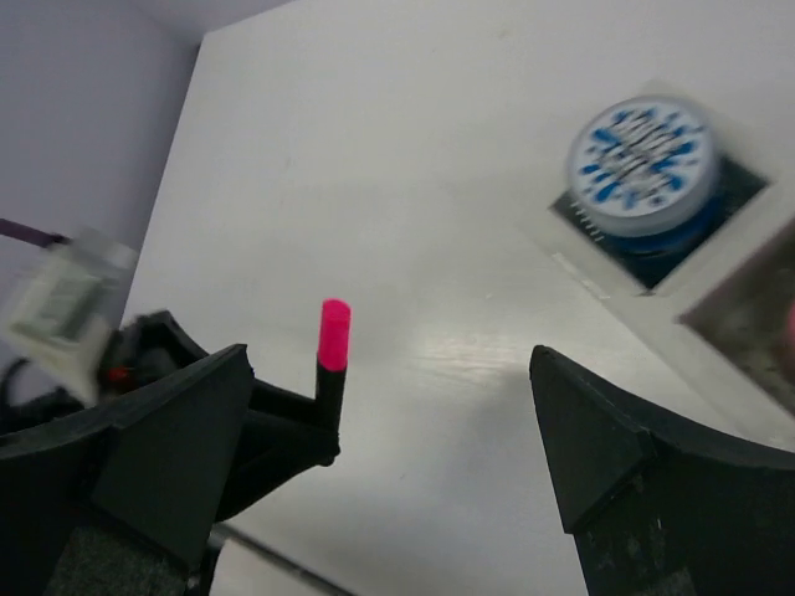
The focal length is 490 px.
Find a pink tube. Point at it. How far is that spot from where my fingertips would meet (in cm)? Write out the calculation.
Where the fingertips would meet: at (389, 357), depth ≈ 14.9 cm
Pink tube: at (336, 319), depth ≈ 26.2 cm
Forward = object depth − fingertip depth = 26.2 − 14.9 = 11.3 cm
Right of the fingertips ≈ -3.3 cm
Down from the fingertips ≈ -0.6 cm
Distance = √(forward² + right² + down²) = √(11.3² + (-3.3)² + (-0.6)²) = 11.8 cm
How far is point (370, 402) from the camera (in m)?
0.468
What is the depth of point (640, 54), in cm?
40.7
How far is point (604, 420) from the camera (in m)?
0.093
